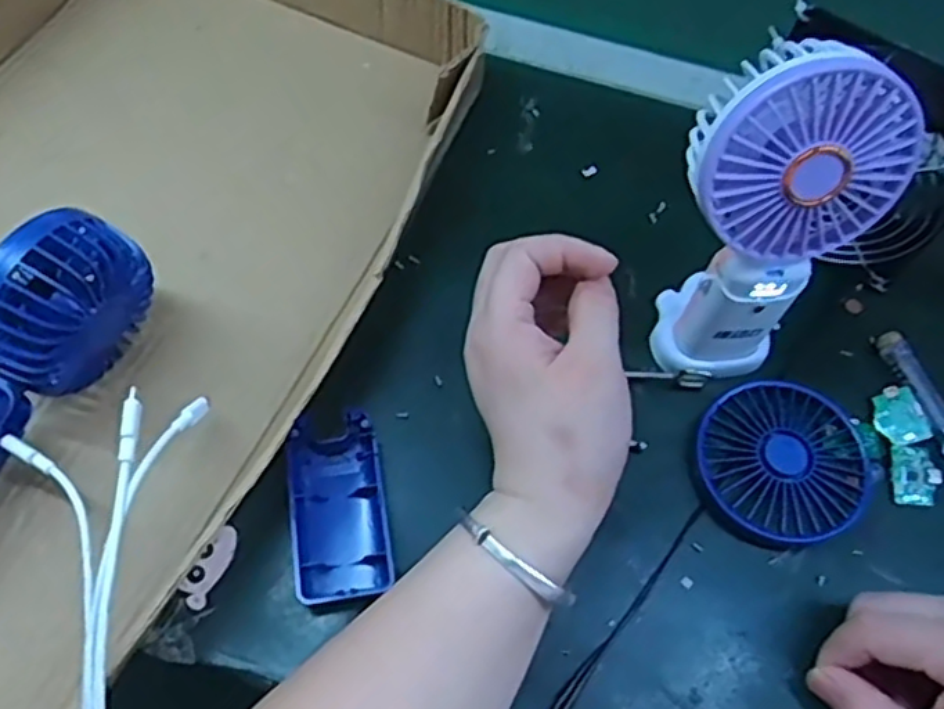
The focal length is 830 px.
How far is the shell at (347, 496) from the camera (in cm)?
41.3
